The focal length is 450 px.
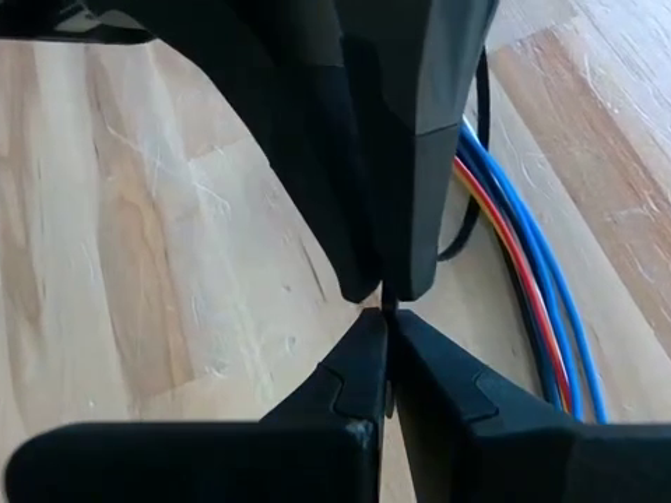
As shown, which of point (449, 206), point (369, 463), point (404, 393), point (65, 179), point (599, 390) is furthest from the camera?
point (65, 179)

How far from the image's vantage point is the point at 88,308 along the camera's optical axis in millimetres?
181

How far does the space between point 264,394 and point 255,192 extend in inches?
3.09

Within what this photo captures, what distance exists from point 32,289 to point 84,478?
0.18 metres

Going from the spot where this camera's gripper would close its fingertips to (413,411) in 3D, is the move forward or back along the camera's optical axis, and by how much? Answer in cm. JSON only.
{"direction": "back", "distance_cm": 2.6}

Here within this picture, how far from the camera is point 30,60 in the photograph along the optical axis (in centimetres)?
23.1

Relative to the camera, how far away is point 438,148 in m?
0.08

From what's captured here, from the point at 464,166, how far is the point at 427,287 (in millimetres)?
85

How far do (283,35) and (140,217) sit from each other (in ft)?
0.43

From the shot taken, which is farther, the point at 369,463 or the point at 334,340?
the point at 334,340

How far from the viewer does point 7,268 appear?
194 millimetres

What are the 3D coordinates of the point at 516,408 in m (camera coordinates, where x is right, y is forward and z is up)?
(0.024, 0.060, -0.021)

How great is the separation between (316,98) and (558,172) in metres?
0.12

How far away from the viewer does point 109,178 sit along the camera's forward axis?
0.20 m

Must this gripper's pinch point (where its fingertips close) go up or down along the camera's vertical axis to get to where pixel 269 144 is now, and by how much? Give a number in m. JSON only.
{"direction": "up", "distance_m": 0.040}

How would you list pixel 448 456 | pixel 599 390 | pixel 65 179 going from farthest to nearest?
pixel 65 179 → pixel 599 390 → pixel 448 456

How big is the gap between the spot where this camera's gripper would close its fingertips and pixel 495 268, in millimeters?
66

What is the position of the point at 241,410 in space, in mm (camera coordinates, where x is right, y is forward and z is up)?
(-33, 158, -55)

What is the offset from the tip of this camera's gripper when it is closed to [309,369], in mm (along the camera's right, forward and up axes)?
(-23, 50, -22)

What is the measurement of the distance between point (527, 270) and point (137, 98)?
183mm

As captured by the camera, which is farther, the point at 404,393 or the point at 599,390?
the point at 599,390

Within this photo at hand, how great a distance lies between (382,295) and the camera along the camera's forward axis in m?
0.10

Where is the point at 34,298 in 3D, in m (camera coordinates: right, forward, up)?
(-0.122, 0.187, -0.019)

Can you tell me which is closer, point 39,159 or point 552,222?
point 552,222

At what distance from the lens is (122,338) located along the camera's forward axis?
0.17 metres

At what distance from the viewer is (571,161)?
165 millimetres

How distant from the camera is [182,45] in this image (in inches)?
3.36
